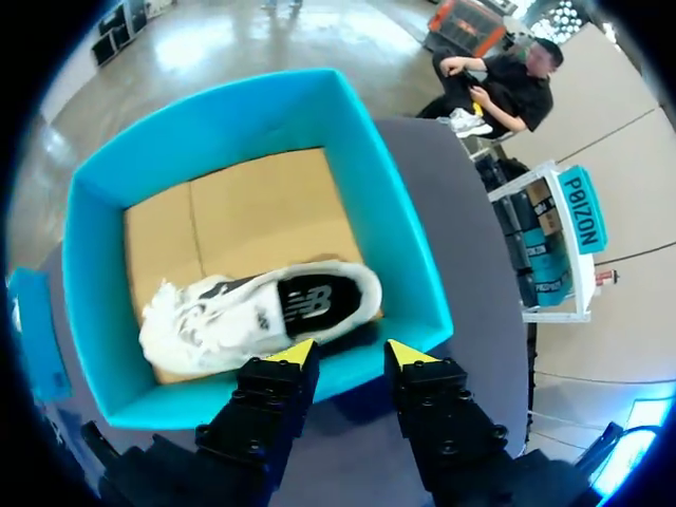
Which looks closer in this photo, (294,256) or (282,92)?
(282,92)

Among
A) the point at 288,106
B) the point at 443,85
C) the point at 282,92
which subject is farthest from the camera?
the point at 443,85

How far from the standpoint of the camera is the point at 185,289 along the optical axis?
0.175 meters

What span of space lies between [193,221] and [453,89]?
1137mm

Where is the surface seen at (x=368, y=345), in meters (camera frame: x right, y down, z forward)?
(0.014, 0.078, 0.192)

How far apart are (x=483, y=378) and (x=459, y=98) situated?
1.083m

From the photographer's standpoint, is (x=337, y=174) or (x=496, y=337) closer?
(x=337, y=174)

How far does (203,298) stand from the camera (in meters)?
0.159

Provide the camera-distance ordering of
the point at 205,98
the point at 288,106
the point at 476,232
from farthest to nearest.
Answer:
the point at 476,232 > the point at 288,106 > the point at 205,98

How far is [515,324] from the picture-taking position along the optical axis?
368 mm

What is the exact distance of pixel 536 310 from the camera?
0.994 m

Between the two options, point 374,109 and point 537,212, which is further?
point 374,109

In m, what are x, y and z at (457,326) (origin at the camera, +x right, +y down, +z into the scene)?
(0.172, 0.111, 0.326)

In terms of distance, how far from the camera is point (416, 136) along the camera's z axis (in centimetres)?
37.1

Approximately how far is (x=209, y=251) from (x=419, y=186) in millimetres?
336

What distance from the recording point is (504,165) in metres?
1.190

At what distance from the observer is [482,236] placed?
372mm

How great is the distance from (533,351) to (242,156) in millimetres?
2131

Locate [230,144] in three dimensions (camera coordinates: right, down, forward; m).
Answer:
(-0.157, -0.148, 0.226)

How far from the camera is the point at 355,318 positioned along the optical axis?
0.177 m

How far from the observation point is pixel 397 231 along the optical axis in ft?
0.637

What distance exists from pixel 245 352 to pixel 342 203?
0.224m

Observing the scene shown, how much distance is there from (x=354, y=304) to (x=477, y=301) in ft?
0.832
